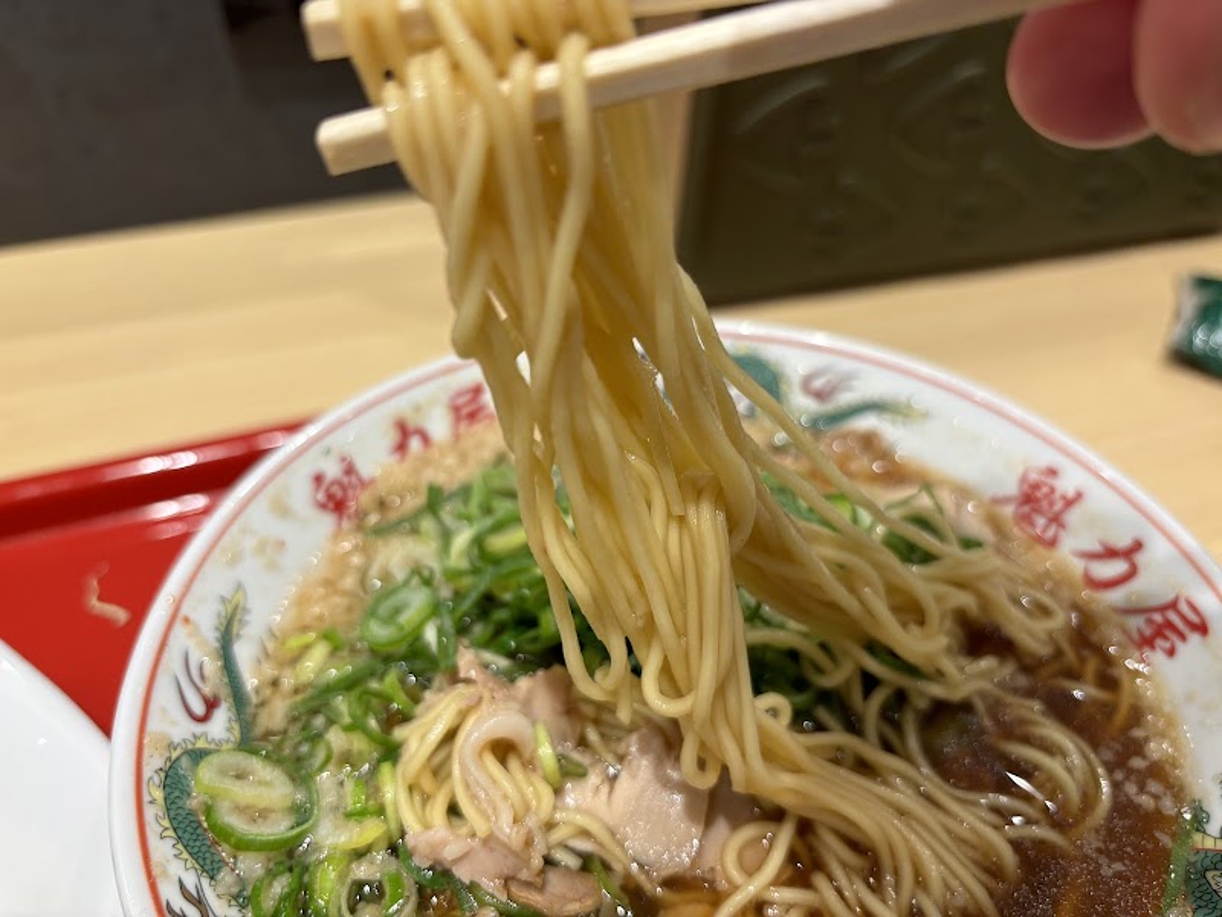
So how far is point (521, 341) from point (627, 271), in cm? 1.9 centimetres
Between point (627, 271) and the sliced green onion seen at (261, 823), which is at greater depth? The sliced green onion seen at (261, 823)
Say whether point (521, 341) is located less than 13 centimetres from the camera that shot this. No
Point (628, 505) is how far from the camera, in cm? 21.9 centimetres
